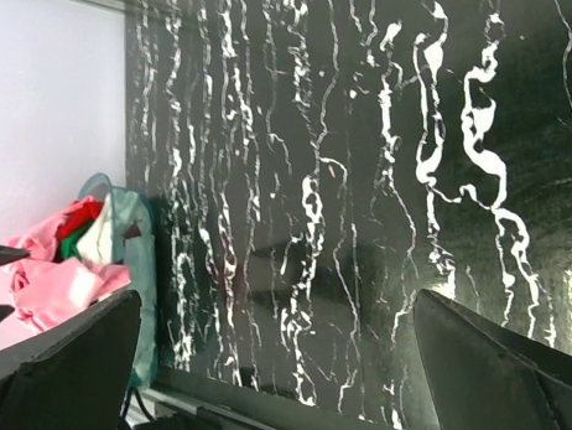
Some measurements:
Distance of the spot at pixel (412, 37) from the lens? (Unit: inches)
about 13.6 in
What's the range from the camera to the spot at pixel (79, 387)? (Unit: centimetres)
about 10.1 cm
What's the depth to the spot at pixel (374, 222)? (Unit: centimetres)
about 36.7 cm
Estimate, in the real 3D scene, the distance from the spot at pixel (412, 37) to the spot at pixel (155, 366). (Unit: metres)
about 0.577 m
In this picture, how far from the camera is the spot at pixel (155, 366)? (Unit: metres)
about 0.708 m
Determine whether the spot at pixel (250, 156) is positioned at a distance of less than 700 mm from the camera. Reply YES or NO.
YES
